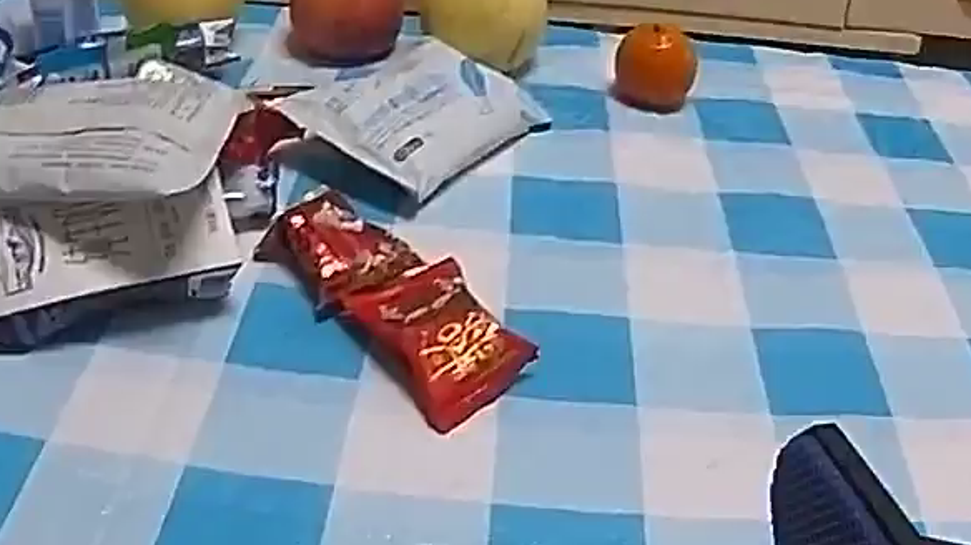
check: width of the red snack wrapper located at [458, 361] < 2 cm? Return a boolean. false
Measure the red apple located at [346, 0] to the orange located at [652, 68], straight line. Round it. They're about 19 cm apart.
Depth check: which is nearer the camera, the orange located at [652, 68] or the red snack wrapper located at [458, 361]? the red snack wrapper
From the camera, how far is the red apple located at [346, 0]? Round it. That's 63 cm.
